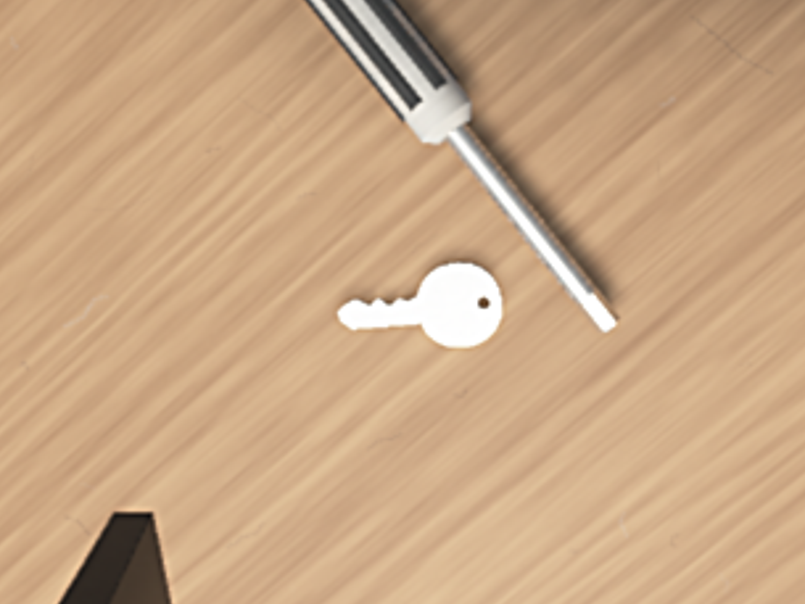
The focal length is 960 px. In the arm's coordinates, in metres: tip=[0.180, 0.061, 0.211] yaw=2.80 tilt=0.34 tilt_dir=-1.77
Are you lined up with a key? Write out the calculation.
Key: at (439, 307)
Spot straight below the gripper: (562, 340)
Offset right in the picture ≈ -0.032 m
Offset up in the picture ≈ 0.010 m
Picture right, in the arm's axes = (cos(yaw), sin(yaw)) = (cos(2.80), sin(2.80)) = (-0.942, 0.335)
Picture up, in the arm's axes = (-sin(yaw), cos(yaw)) = (-0.335, -0.942)
Move = offset right * picture right + offset up * picture up = -0.032 * (-0.942, 0.335) + 0.010 * (-0.335, -0.942) = (0.027, -0.020) m
Goal = tip + move = (0.180, 0.061) + (0.027, -0.020) = (0.207, 0.041) m
Distance to move = sqrt(0.027^2 + (-0.020)^2) = 0.034 m
Lined up (within 0.02 m)? 0.034 >= 0.02, so no
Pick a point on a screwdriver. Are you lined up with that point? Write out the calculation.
Screwdriver: at (413, 80)
Spot straight below the gripper: (562, 340)
Offset right in the picture ≈ -0.036 m
Offset up in the picture ≈ 0.069 m
Picture right, in the arm's axes = (cos(yaw), sin(yaw)) = (cos(2.80), sin(2.80)) = (-0.942, 0.335)
Picture up, in the arm's axes = (-sin(yaw), cos(yaw)) = (-0.335, -0.942)
Move = offset right * picture right + offset up * picture up = -0.036 * (-0.942, 0.335) + 0.069 * (-0.335, -0.942) = (0.011, -0.077) m
Goal = tip + move = (0.180, 0.061) + (0.011, -0.077) = (0.191, -0.016) m
Distance to move = sqrt(0.011^2 + (-0.077)^2) = 0.078 m
Lined up (within 0.02 m)? 0.078 >= 0.02, so no
